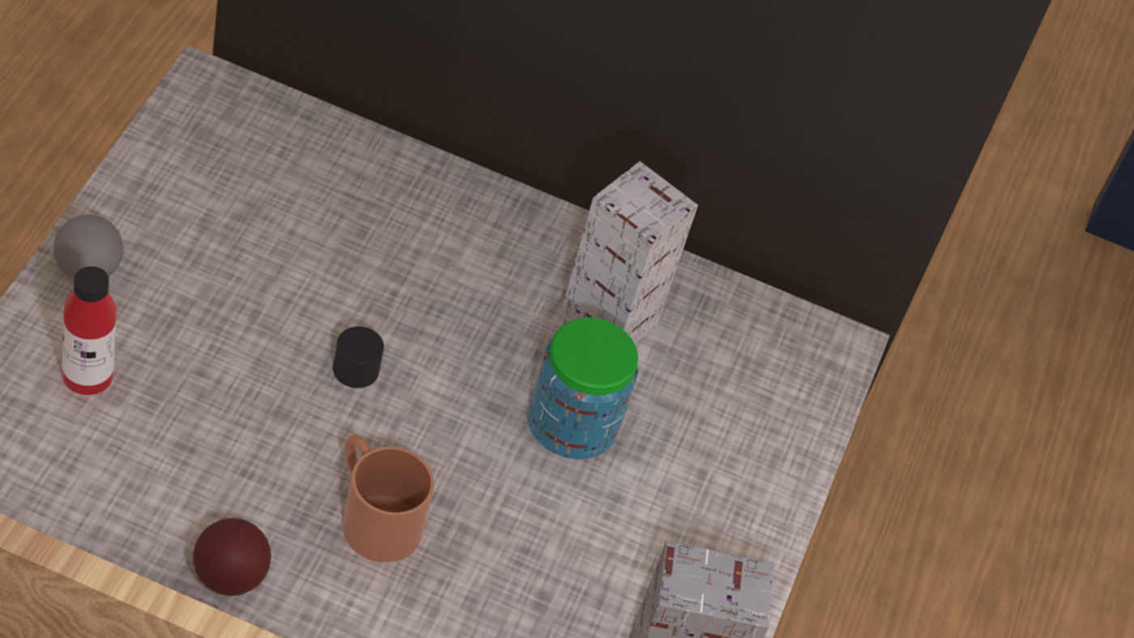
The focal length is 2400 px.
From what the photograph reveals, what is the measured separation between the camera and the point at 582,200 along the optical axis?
2.552 m

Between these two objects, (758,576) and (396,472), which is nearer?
(758,576)

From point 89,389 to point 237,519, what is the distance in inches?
8.56

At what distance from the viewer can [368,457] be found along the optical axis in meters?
2.096

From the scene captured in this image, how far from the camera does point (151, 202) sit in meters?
2.324

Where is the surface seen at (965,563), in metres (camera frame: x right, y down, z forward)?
(0.505, 0.311, 3.040)

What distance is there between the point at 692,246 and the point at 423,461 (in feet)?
1.805

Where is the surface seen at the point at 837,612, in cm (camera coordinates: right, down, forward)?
(33.4, 36.2, 295.9)

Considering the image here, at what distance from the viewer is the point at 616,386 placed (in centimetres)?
214.5

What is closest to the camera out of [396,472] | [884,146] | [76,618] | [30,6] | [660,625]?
[76,618]

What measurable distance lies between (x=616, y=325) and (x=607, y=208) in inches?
5.42

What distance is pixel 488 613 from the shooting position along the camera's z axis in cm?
210.4

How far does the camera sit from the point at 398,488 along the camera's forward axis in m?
2.145

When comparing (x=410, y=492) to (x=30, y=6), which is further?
(x=30, y=6)

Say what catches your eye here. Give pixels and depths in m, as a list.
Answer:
- ball [232, 556]: 2.021 m
- bottle [89, 333]: 2.101 m

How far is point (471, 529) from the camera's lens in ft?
7.073

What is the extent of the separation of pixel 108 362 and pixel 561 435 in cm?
41.4

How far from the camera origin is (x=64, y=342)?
6.992 ft
